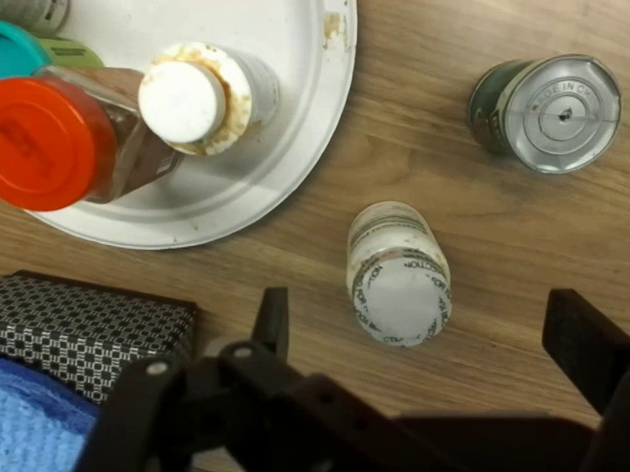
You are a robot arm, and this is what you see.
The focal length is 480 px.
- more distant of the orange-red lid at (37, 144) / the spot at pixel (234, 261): The spot at pixel (234, 261).
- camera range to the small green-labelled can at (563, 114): 184 millimeters.
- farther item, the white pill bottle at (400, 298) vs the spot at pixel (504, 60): The spot at pixel (504, 60).
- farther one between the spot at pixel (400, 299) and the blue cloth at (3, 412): The blue cloth at (3, 412).
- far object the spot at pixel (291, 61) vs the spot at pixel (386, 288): The spot at pixel (291, 61).
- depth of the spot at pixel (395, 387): 301 millimeters.
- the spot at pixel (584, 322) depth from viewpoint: 133 millimeters.
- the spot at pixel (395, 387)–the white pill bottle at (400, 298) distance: 132 millimeters.
